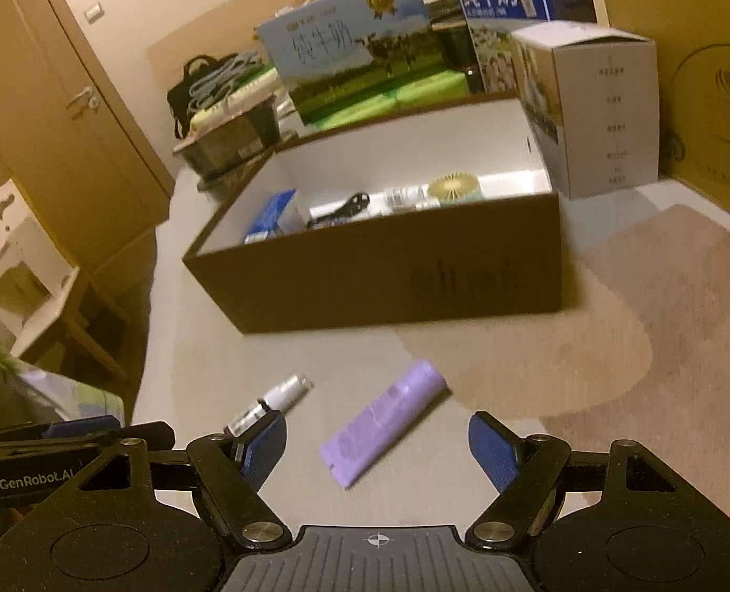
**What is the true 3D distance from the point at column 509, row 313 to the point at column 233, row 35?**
My estimate is 168 centimeters.

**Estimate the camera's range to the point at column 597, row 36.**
28 centimeters from the camera.

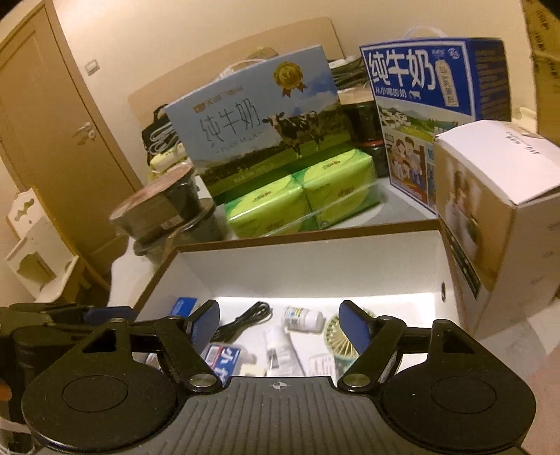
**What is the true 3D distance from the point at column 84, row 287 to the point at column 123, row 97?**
My estimate is 141 centimeters.

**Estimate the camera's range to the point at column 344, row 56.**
136 centimeters from the camera.

